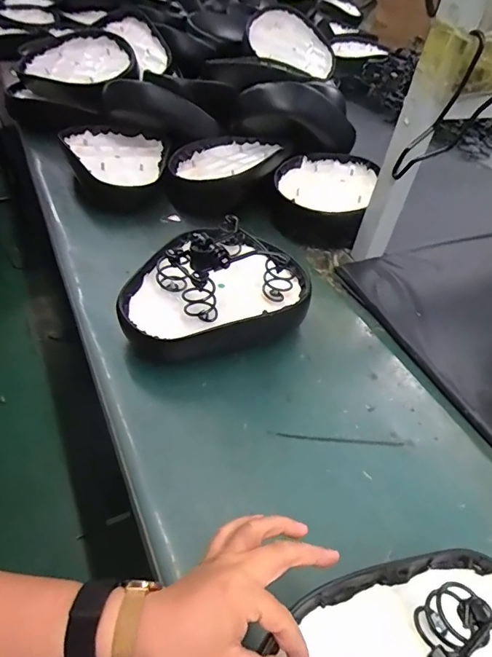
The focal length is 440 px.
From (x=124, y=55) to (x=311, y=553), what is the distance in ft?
3.59

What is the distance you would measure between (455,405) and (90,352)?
497mm

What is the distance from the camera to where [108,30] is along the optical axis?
111.0cm

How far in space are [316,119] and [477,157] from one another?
61.5cm

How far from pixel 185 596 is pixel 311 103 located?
0.93m

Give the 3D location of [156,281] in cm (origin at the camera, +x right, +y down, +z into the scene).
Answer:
(-12.4, -6.5, 60.6)

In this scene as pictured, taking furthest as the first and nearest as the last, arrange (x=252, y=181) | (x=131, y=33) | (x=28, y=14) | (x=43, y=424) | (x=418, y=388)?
(x=28, y=14) > (x=43, y=424) > (x=131, y=33) > (x=252, y=181) > (x=418, y=388)

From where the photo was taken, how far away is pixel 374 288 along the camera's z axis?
2.320 feet

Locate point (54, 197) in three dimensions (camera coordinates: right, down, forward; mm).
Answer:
(-388, -266, 885)

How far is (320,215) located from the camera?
808 millimetres

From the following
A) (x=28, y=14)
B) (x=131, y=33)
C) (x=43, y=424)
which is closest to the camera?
(x=131, y=33)

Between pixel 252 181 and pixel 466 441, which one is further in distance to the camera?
pixel 252 181

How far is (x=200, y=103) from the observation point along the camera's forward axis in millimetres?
963

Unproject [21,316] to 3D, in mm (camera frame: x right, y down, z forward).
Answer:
(-805, -43, 1566)

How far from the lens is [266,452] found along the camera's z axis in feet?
1.71

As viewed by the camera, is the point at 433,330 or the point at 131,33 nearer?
the point at 433,330

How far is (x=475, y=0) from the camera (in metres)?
0.53

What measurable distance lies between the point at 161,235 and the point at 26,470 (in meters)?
0.94

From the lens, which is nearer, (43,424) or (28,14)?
(43,424)

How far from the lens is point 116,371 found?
568 mm

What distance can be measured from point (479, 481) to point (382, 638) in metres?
0.25

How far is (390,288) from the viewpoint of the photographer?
28.41 inches

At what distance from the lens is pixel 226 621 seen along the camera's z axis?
0.30 meters
